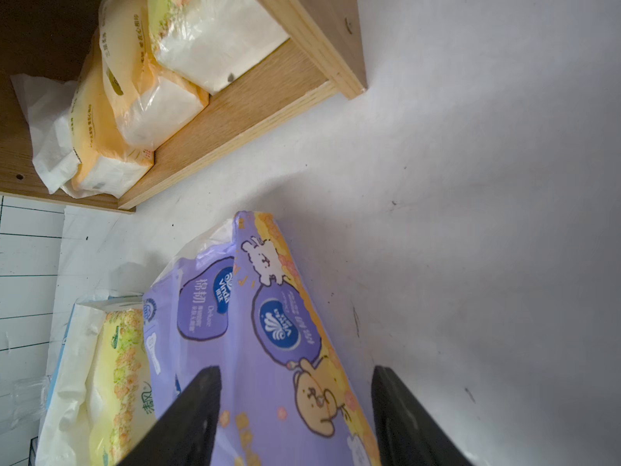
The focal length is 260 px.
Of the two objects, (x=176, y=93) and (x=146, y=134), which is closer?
(x=176, y=93)

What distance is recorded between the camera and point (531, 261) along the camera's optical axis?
9.9 centimetres

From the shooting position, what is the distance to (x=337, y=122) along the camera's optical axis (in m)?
0.153

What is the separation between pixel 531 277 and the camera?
0.323 ft

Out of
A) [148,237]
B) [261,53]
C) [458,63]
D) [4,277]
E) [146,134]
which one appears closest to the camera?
[458,63]

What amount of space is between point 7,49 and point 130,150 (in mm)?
169

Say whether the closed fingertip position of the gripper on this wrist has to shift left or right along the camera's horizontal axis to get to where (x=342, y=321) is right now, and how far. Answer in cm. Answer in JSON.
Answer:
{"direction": "right", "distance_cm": 2.1}

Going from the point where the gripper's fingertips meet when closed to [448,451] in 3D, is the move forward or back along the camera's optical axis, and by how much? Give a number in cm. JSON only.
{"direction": "back", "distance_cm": 3.3}

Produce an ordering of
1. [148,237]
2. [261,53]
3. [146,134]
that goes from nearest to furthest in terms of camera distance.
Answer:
[261,53]
[146,134]
[148,237]

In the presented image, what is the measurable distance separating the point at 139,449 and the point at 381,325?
0.333 feet

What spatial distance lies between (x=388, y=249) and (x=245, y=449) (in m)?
0.096

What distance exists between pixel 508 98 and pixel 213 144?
177 millimetres

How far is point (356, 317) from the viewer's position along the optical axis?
136 mm

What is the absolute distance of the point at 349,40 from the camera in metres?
0.134

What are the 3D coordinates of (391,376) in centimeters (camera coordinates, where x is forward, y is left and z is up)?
(8.9, -2.7, -4.5)

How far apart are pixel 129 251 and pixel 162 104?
21.6cm

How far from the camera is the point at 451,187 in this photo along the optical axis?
11.6cm

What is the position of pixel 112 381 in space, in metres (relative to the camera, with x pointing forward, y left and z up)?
(0.183, 0.145, -0.101)

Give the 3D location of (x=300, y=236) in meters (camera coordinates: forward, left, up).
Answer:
(0.162, 0.007, -0.002)

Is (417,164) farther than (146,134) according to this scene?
No

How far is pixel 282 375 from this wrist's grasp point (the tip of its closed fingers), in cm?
0.7

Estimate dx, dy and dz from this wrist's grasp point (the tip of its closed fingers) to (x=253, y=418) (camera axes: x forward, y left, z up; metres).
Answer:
(-0.006, 0.016, -0.009)

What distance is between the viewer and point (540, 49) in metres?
0.103

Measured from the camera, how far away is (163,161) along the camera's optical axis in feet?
0.807

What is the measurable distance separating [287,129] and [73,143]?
0.214 m

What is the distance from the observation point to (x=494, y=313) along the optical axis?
103 millimetres

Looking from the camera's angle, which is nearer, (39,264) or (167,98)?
(167,98)
